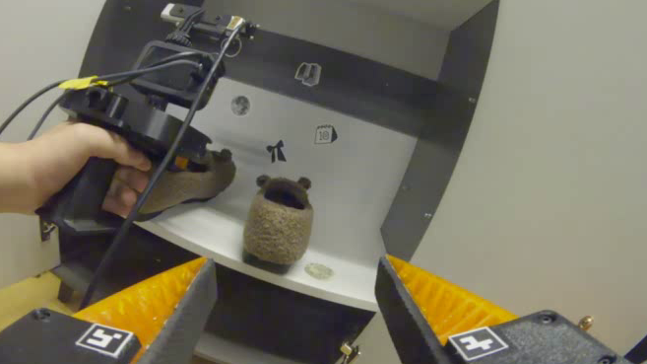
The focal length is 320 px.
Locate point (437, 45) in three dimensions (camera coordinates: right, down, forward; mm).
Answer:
(213, -269, 491)

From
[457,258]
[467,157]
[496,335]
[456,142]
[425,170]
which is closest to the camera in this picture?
[496,335]

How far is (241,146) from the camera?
1.897 feet

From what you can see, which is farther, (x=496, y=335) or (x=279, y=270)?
(x=279, y=270)

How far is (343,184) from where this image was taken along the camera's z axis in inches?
22.61

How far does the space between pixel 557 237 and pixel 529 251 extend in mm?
25

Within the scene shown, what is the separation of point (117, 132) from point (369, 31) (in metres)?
0.472

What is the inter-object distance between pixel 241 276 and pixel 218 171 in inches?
10.75

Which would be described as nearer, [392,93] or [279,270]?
[279,270]

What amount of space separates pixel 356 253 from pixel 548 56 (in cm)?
37.6

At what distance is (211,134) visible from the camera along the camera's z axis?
0.578 meters

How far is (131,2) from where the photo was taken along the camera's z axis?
0.320m

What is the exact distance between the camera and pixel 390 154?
551 mm

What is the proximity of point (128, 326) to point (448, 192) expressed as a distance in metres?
0.306

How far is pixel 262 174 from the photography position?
1.921 feet

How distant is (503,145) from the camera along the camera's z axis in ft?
0.741

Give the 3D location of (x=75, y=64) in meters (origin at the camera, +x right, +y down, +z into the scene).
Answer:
(-0.313, -0.156, 0.278)

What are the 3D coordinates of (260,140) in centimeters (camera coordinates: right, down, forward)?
(-11.7, -8.6, 57.1)

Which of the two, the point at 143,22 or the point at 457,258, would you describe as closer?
the point at 457,258

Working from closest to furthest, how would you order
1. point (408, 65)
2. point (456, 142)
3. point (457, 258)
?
point (457, 258) < point (456, 142) < point (408, 65)

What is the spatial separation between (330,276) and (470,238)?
0.180 metres

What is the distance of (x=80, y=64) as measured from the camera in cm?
28.6

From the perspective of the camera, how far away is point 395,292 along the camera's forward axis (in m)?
0.123
